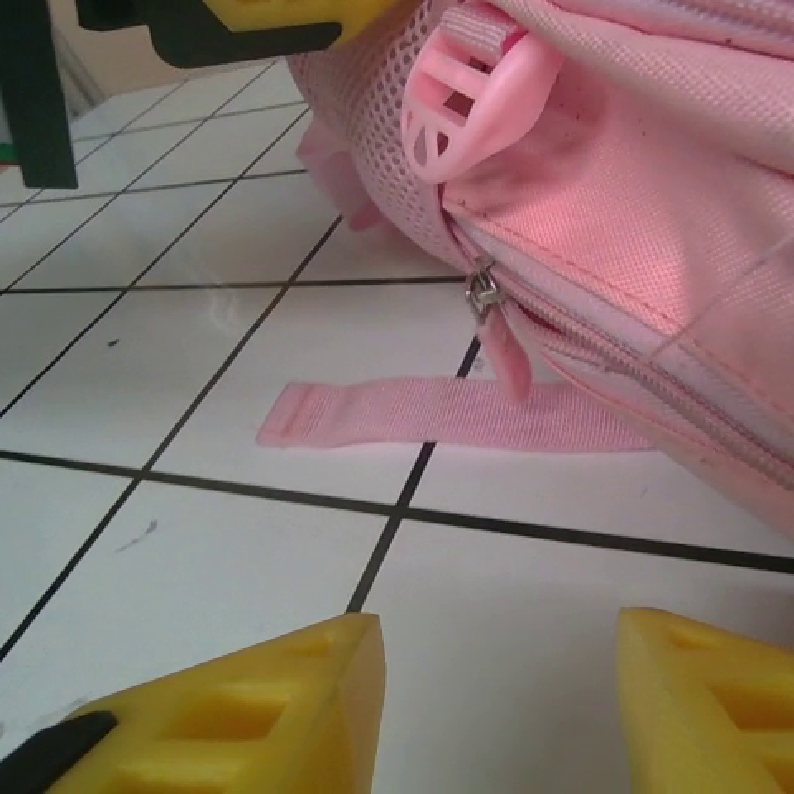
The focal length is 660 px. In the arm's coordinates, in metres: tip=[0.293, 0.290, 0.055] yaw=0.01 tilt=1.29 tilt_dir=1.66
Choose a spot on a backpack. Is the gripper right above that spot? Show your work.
Backpack: pixel (594, 194)
Spot straight below the gripper: (567, 754)
Gap right in the picture ≈ 0.028 m
Gap up in the picture ≈ 0.075 m
Picture right, in the arm's axes = (cos(yaw), sin(yaw)) = (cos(0.01), sin(0.01)) = (1.000, 0.010)
Picture up, in the arm's axes = (-sin(yaw), cos(yaw)) = (-0.010, 1.000)
Move = gap right · picture right + gap up · picture up = 0.028 · (1.000, 0.010) + 0.075 · (-0.010, 1.000) = (0.027, 0.075) m
Target = tip + move = (0.293, 0.290) + (0.027, 0.075) = (0.320, 0.365) m
Length of the move = √(0.027² + 0.075²) = 0.080 m
Lined up (within 0.02 m)? 0.080 ≥ 0.02, so no
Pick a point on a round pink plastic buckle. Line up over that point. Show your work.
Round pink plastic buckle: pixel (470, 108)
Spot straight below the gripper: (567, 754)
Gap right in the picture ≈ 0.009 m, after correcting for the viewing angle (in raw pixels, the point is left of the landing spot)
Gap up in the picture ≈ 0.083 m
Picture right, in the arm's axes = (cos(yaw), sin(yaw)) = (cos(0.01), sin(0.01)) = (1.000, 0.010)
Picture up, in the arm's axes = (-sin(yaw), cos(yaw)) = (-0.010, 1.000)
Move = gap right · picture right + gap up · picture up = 0.009 · (1.000, 0.010) + 0.083 · (-0.010, 1.000) = (0.008, 0.083) m
Target = tip + move = (0.293, 0.290) + (0.008, 0.083) = (0.301, 0.373) m
Length of the move = √(0.008² + 0.083²) = 0.083 m
Lined up already (within 0.02 m)? 0.083 ≥ 0.02, so no
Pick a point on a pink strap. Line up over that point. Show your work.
Pink strap: pixel (407, 409)
Spot straight below the gripper: (567, 754)
Gap right in the picture ≈ -0.039 m
Gap up in the picture ≈ 0.102 m
Picture right, in the arm's axes = (cos(yaw), sin(yaw)) = (cos(0.01), sin(0.01)) = (1.000, 0.010)
Picture up, in the arm's axes = (-sin(yaw), cos(yaw)) = (-0.010, 1.000)
Move = gap right · picture right + gap up · picture up = -0.039 · (1.000, 0.010) + 0.102 · (-0.010, 1.000) = (-0.040, 0.102) m
Target = tip + move = (0.293, 0.290) + (-0.040, 0.102) = (0.253, 0.392) m
Length of the move = √((-0.040)² + 0.102²) = 0.110 m
Lined up already (within 0.02 m)? 0.110 ≥ 0.02, so no
